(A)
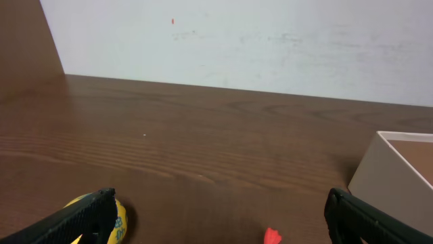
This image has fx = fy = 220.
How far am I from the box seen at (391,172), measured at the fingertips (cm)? 23.9 cm in a straight line.
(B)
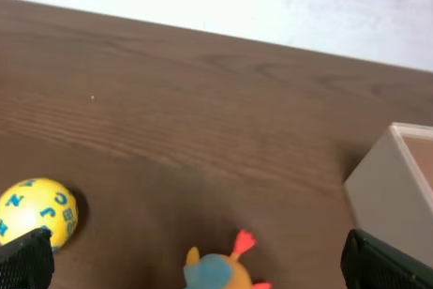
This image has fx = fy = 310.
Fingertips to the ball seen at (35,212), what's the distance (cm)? Around 18.9 cm, I'd say.
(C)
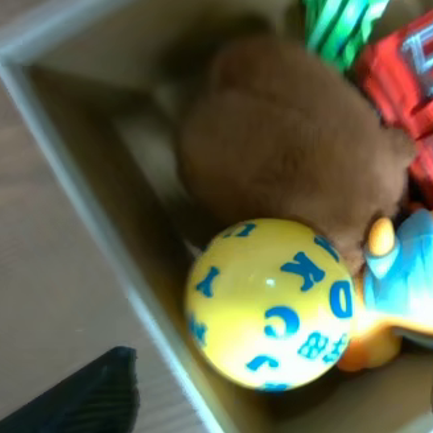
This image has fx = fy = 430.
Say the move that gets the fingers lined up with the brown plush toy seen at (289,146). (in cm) Translate 0.4 cm right and 2.8 cm up.
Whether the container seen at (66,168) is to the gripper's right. no
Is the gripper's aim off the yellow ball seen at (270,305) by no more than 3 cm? yes
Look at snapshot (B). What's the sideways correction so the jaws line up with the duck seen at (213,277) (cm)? Close to 1.4 cm right.
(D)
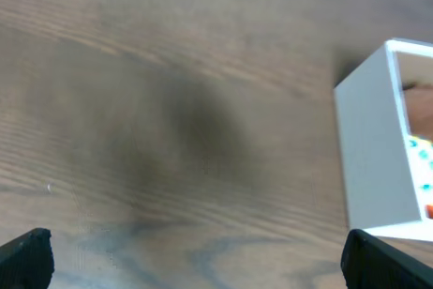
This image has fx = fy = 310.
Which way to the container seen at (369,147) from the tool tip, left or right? Should be right.
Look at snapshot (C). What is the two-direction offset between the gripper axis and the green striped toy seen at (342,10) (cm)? Just 2.8 cm right and 7.2 cm up.
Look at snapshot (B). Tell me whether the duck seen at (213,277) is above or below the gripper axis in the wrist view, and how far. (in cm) A correction of 11.9 cm down.
